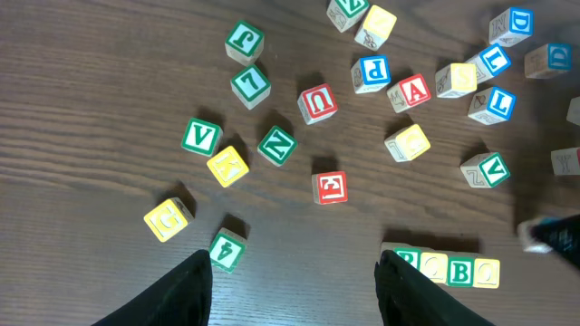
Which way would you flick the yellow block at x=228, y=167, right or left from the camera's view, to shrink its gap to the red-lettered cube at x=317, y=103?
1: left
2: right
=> 2
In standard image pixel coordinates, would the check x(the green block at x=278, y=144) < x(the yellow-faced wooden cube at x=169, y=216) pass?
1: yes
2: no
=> 2
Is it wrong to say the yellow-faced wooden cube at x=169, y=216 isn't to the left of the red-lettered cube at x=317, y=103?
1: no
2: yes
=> 2
